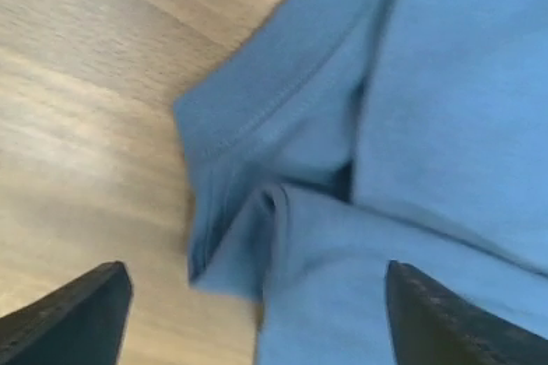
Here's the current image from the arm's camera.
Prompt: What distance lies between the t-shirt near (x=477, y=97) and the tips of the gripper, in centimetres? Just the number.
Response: 11.5

